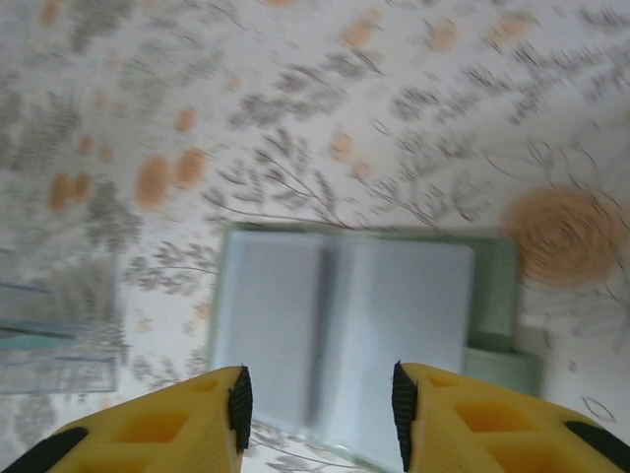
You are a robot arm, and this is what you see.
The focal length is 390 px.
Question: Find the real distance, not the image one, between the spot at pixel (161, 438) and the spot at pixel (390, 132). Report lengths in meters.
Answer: I get 0.159 metres.

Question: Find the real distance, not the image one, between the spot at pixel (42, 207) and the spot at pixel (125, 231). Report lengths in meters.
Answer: I get 0.153 metres.

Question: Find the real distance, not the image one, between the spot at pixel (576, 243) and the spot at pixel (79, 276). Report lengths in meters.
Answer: I get 0.351 metres.

